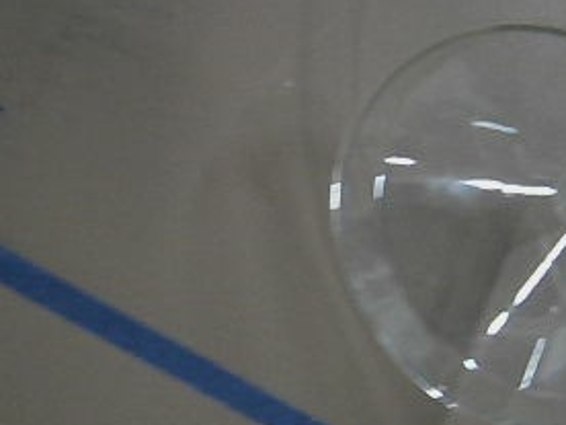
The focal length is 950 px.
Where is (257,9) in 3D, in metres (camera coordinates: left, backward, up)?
(0.008, -0.300, 0.064)

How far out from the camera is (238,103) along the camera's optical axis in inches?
11.55

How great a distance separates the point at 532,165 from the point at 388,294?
0.224ft

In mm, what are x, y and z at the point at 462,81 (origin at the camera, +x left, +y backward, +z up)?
(-59, -318, 43)

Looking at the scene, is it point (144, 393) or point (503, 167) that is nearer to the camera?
point (144, 393)

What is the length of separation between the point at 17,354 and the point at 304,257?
90mm

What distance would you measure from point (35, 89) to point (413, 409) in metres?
0.151

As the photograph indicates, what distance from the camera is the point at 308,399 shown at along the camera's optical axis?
288 millimetres

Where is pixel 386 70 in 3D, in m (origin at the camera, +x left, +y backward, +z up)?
(-0.033, -0.311, 0.046)

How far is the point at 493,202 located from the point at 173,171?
0.107m

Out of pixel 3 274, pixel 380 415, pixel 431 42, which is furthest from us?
pixel 431 42

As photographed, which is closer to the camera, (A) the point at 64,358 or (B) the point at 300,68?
(A) the point at 64,358

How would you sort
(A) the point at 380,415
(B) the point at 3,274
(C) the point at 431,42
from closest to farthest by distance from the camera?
1. (B) the point at 3,274
2. (A) the point at 380,415
3. (C) the point at 431,42

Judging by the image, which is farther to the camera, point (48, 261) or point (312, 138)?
point (312, 138)

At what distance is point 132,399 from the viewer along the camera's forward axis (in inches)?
10.70

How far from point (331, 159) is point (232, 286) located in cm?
5.2

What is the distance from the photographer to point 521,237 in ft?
1.042

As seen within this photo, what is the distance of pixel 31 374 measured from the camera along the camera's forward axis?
264 mm

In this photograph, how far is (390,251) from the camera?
11.92 inches

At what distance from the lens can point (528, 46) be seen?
32.7cm

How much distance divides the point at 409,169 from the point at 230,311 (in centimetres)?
7.5

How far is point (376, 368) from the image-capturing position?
0.296 metres

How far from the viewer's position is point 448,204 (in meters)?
0.311
